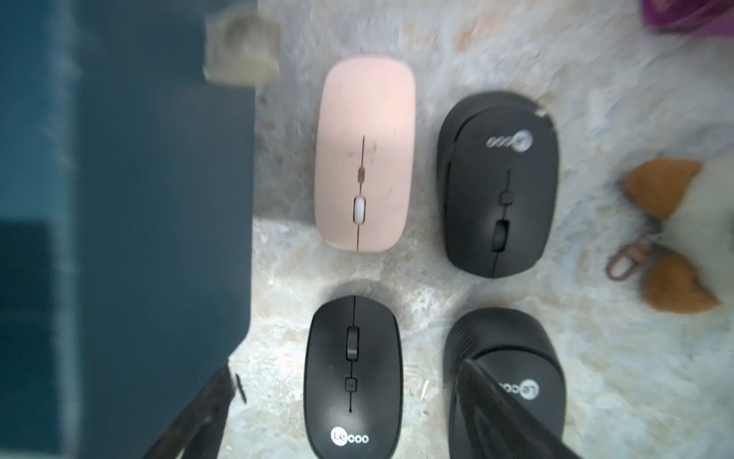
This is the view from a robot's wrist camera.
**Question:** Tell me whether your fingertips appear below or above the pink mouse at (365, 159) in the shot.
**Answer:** Below

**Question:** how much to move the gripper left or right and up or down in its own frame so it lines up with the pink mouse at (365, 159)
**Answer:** Right 0.007 m and up 0.056 m

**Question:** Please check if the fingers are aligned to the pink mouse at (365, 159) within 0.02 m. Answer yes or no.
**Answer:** No

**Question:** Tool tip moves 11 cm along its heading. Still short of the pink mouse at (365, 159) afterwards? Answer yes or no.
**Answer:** No

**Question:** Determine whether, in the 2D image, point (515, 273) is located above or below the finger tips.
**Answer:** Above

